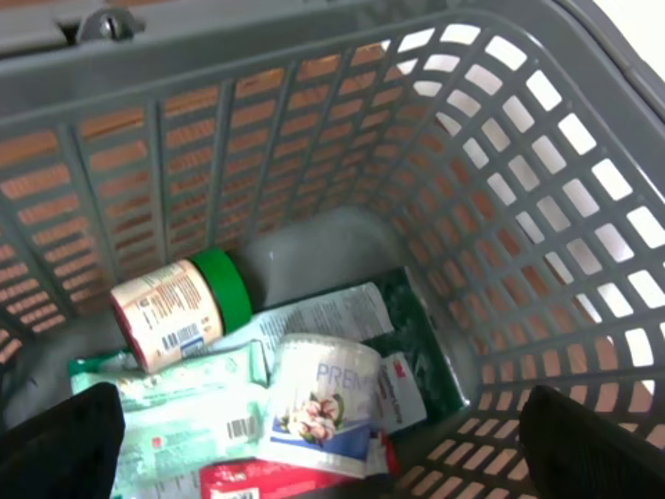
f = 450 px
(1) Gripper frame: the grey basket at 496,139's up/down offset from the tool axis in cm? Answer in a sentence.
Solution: That's 0.1 centimetres up, gripper frame.
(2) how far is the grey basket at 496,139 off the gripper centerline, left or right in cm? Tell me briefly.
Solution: About 13.1 centimetres to the right, I think.
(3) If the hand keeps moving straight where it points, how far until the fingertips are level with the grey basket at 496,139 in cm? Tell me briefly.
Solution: Something like 25.7 centimetres.
